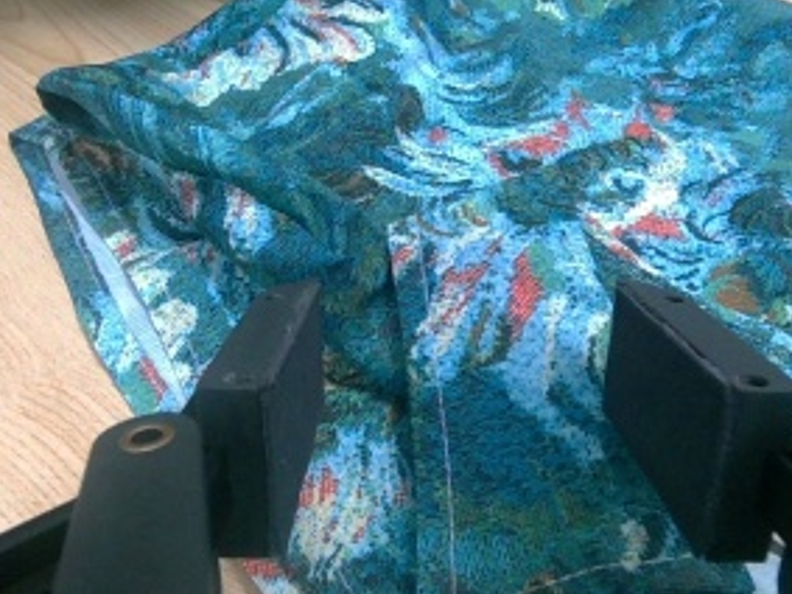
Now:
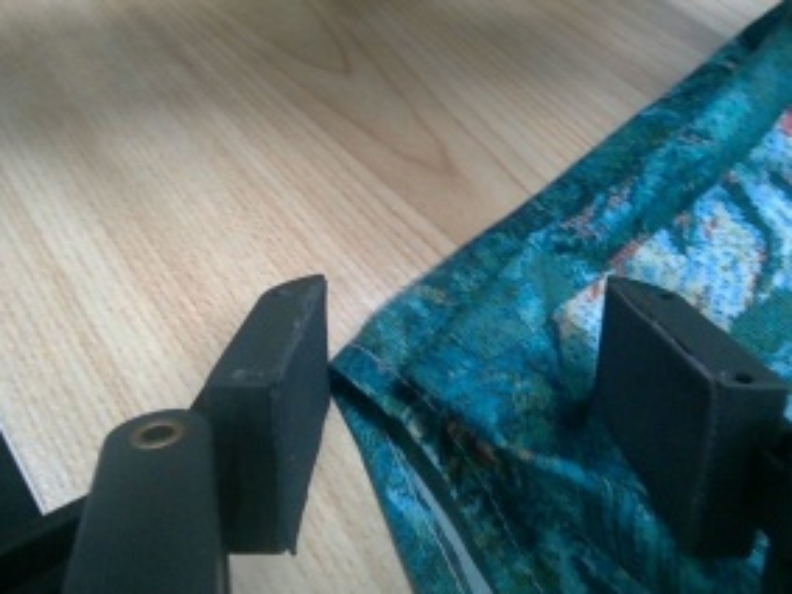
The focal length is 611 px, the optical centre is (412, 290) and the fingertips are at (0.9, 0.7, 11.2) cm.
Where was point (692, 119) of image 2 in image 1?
out of view
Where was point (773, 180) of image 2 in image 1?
[292, 23]
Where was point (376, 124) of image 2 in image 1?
[35, 45]
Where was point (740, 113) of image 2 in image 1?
out of view
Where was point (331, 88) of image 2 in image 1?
[7, 29]
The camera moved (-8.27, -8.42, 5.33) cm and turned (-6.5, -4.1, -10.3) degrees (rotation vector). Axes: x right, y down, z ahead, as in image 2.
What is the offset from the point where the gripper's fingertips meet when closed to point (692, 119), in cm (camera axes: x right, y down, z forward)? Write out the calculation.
In image 1: out of view, so can't triangulate
Depth by eye ≈ 13.1 cm
Right of the camera = (x − centre x) × depth / focal length = (692 − 412) × 13.1 / 611 = 6.0 cm
Down from the camera = (y − centre y) × depth / focal length = (119 − 290) × 13.1 / 611 = -3.7 cm
From the fingertips = (right, down, depth) − fingertips = (6.0, -3.7, 13.1) − (0.9, 0.7, 11.2) = (5.1, -4.4, 1.9) cm
If I closed now, would that point be between the fingertips? no
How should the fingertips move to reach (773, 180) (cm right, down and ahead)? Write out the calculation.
In image 1: (292, 23)
Lens distortion: small
With the camera's turn undone = (292, 23) rotated by (6.5, 4.1, 10.3) degrees = (389, -76)
Disparity in x = 389 − 773 = -384 px
Pixels from centre = 389 − 412 = -23 px
Depth = (focal length × move right − pixels from centre × move ahead) / disparity = (611 × (-8.27) − (-23) × 5.33) / (-384) = (-5052.97 − (-122.59)) / (-384) = -4930.38 / (-384) = 12.8 cm
Right of the camera = (x − centre x) × depth / focal length = (773 − 412) × 12.8 / 611 = 7.6 cm
Down from the camera = (y − centre y) × depth / focal length = (180 − 290) × 12.8 / 611 = -2.3 cm
From the fingertips = (right, down, depth) − fingertips = (7.6, -2.3, 12.8) − (0.9, 0.7, 11.2) = (6.7, -3.0, 1.6) cm
If I closed now, would that point be between the fingertips? no
